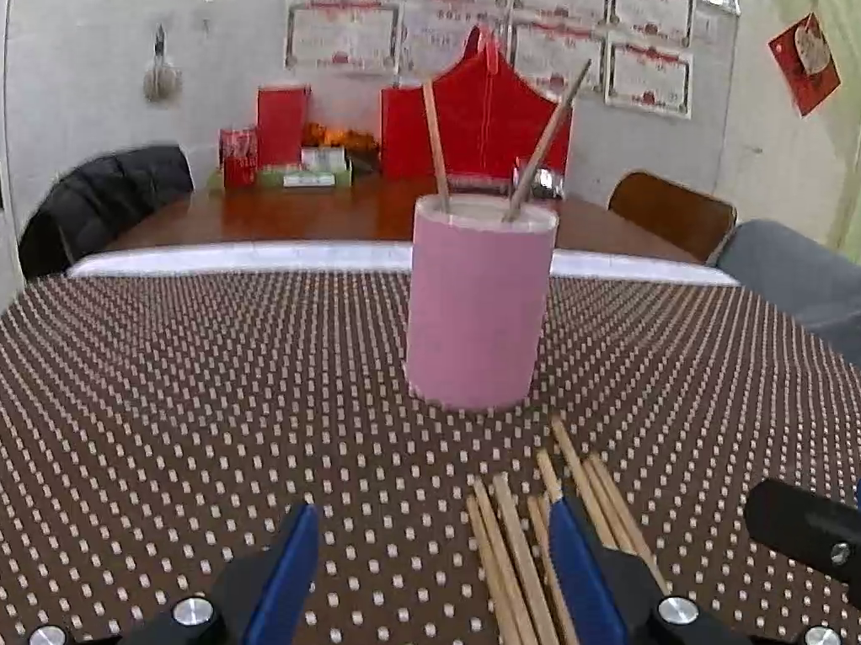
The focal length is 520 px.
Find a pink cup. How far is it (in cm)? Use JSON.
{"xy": [479, 270], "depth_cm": 26.3}
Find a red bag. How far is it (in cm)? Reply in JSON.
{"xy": [494, 118], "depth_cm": 101.0}
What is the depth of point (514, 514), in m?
0.22
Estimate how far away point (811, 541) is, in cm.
9.9
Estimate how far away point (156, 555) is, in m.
0.19
